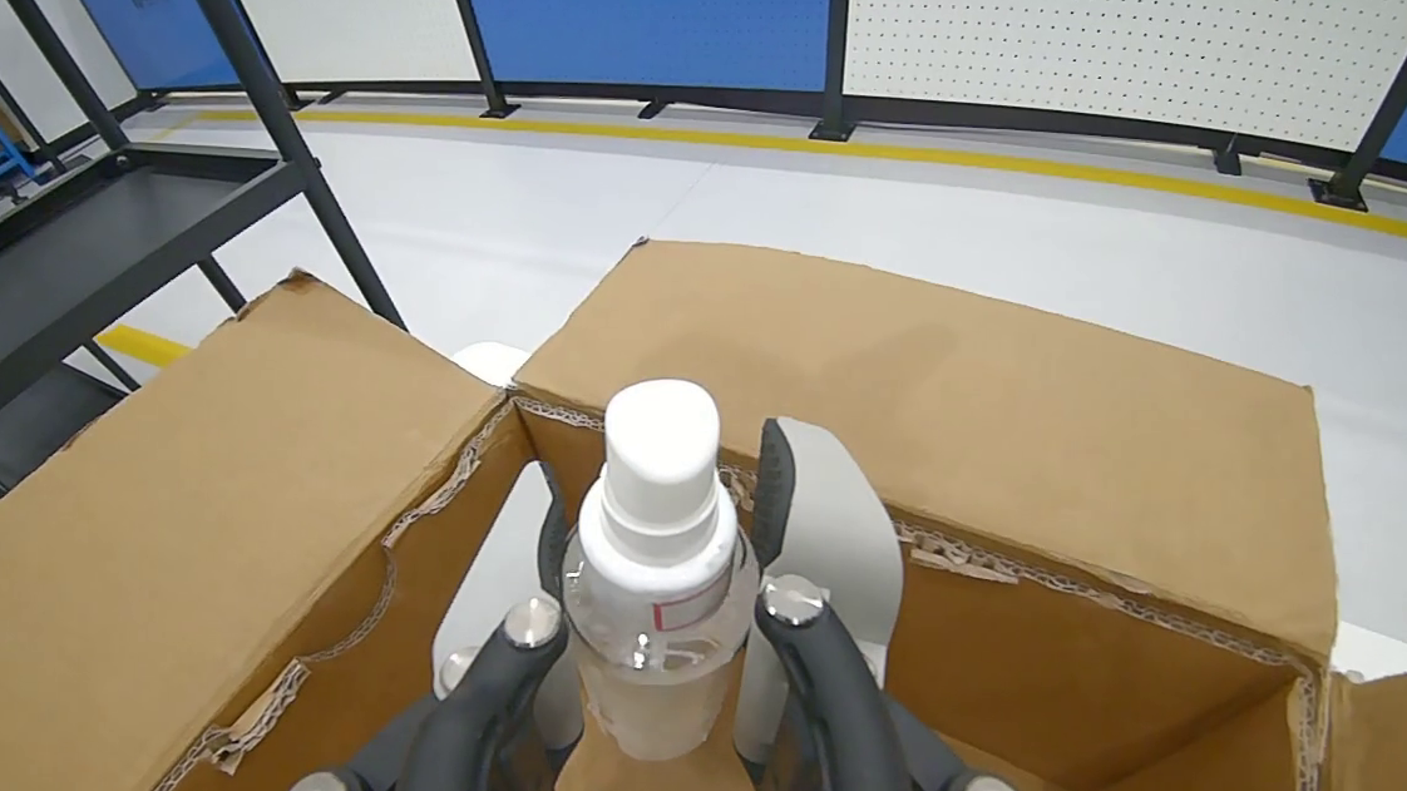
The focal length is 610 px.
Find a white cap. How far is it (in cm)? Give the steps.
Position in the image: (663, 429)
Edges: (660, 380), (660, 564)
Apparent size = 564 - 380 = 184 px
True size ≈ 2.8 cm
Distance = focal length * true size / apparent size = 610 * 2.8 / 184 = 9.3 cm
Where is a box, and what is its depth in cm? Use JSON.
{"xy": [223, 586], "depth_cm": 21.7}
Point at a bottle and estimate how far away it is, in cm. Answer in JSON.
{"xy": [657, 577], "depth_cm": 9.3}
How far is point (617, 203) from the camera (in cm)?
188.4
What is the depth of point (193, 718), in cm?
19.1
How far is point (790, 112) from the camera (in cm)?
206.6
